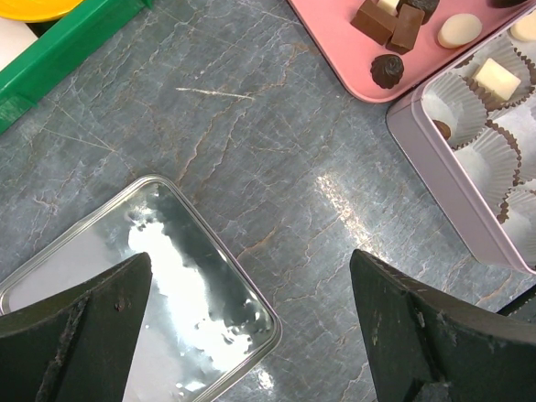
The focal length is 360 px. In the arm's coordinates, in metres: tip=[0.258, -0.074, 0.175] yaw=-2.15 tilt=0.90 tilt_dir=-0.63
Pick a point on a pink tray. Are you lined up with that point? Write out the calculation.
Pink tray: at (325, 14)
Going straight down, the gripper lands at: (241, 240)
Error right in the image: about 0.074 m
Error up in the image: about 0.200 m
Image right, in the arm's axes = (cos(yaw), sin(yaw)) = (cos(-2.15), sin(-2.15)) = (-0.547, -0.837)
Image up, in the arm's axes = (-sin(yaw), cos(yaw)) = (0.837, -0.547)
Move = error right * image right + error up * image up = 0.074 * (-0.547, -0.837) + 0.200 * (0.837, -0.547) = (0.127, -0.171) m
Target = tip + move = (0.258, -0.074) + (0.127, -0.171) = (0.385, -0.245) m
Length of the move = sqrt(0.127^2 + (-0.171)^2) = 0.213 m
Lined up (within 0.02 m)? 0.213 >= 0.02, so no
